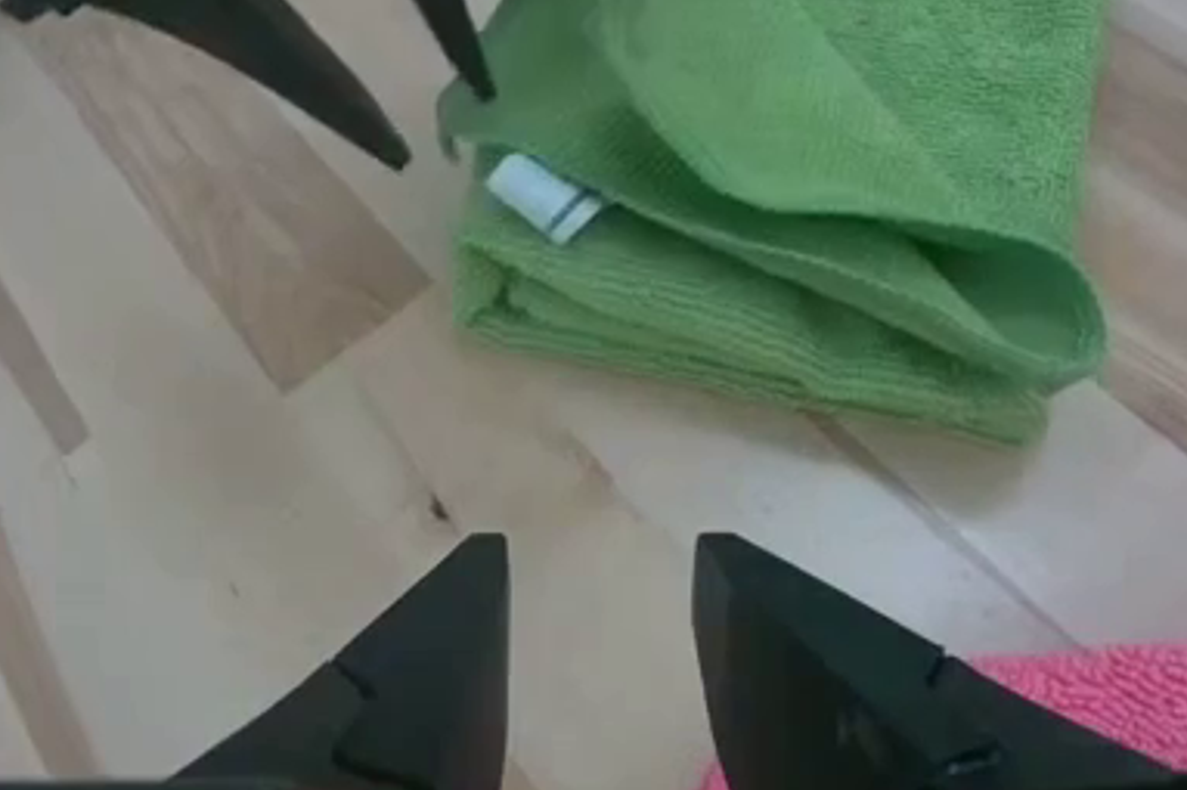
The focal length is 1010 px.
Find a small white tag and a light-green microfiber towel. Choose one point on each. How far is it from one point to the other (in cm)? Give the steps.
Small white tag: pixel (559, 206), depth ≈ 20.0 cm
Light-green microfiber towel: pixel (794, 32), depth ≈ 21.4 cm
Difference in the image plane ≈ 6.5 cm
Depth difference = 21.4 - 20.0 = 1.4 cm
Straight-line distance = √(difference in the image plane² + depth difference²) = √(6.5² + 1.4²) = 6.6 cm
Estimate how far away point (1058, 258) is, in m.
0.178
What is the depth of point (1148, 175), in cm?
22.0
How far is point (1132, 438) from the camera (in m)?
0.196
